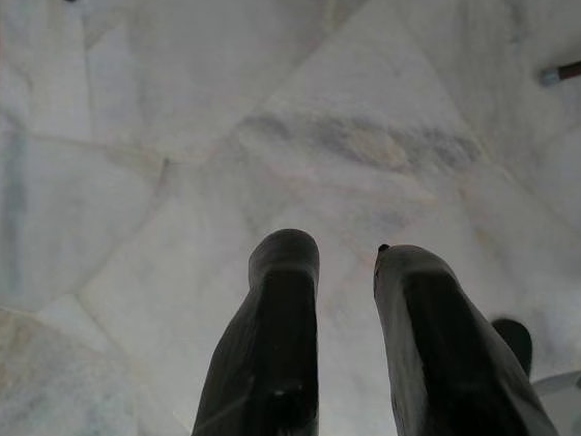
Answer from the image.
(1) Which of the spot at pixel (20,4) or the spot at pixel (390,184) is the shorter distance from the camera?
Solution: The spot at pixel (390,184)
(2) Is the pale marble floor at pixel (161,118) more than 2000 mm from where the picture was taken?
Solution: No
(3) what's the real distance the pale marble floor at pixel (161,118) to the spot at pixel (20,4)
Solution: About 419 mm
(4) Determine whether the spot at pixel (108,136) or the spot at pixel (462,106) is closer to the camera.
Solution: The spot at pixel (462,106)
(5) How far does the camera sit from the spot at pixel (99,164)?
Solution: About 758 mm
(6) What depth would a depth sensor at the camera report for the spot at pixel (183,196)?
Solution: About 718 mm
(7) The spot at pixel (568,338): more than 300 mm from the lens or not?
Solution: Yes
